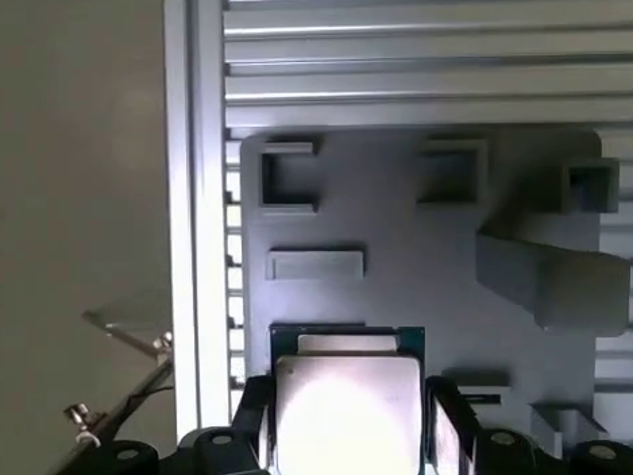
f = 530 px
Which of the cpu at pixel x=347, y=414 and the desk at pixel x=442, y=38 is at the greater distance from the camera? The desk is further.
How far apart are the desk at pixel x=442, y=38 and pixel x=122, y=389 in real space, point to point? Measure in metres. About 1.124m.
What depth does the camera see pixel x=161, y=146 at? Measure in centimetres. Somewhere near 117.0cm.
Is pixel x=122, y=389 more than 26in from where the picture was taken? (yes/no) yes
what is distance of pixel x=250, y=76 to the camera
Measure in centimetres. Somewhere near 32.7cm.
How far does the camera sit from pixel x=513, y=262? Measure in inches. 9.3in.
